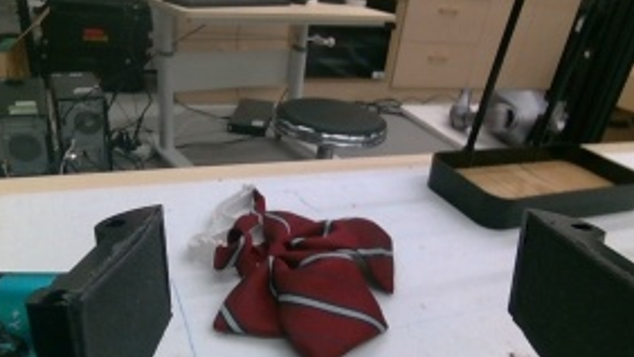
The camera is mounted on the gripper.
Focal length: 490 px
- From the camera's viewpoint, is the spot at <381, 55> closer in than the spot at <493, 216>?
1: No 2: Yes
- 1
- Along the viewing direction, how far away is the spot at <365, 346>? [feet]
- 1 foot.
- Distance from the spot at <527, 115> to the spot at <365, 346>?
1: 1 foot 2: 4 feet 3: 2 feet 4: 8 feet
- 4
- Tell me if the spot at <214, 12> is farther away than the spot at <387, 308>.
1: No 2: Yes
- 2
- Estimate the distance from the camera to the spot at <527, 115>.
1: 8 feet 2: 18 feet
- 1
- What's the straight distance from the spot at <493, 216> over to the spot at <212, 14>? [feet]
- 4 feet.
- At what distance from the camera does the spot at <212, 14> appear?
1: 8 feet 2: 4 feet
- 2
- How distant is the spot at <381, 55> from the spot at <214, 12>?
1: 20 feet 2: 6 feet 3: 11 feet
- 2
